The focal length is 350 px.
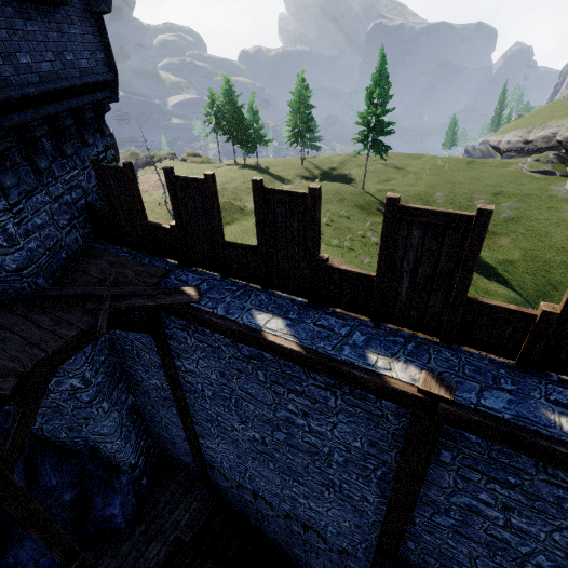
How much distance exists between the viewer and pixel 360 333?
17.5ft

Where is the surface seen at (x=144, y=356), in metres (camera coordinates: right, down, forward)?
(-3.42, 1.77, 8.28)

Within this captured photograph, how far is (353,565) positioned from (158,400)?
6240 mm

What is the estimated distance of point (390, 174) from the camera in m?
53.0

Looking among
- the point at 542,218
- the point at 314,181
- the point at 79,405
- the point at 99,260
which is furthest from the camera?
the point at 314,181

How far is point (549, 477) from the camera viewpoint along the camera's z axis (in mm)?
4260

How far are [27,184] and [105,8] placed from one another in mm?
4772

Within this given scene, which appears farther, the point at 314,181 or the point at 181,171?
the point at 181,171

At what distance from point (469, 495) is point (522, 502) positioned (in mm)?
640

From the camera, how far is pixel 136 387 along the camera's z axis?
9.62 metres

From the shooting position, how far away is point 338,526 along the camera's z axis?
7762 mm

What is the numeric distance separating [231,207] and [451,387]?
34.5 metres

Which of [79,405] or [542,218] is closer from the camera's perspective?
[79,405]

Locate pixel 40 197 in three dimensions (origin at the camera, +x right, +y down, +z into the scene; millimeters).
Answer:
(-4671, -1664, 6345)

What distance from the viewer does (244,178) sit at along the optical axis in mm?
46665

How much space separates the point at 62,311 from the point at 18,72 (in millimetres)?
3939

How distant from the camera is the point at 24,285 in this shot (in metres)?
6.09

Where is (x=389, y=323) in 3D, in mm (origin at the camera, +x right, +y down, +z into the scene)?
(1611, 606, 5449)

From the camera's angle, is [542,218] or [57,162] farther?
[542,218]

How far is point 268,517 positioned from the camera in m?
9.70

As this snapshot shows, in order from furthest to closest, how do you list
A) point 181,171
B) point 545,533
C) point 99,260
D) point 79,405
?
point 181,171, point 79,405, point 99,260, point 545,533

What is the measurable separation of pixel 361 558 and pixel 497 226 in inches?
1585

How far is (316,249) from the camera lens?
5305 mm
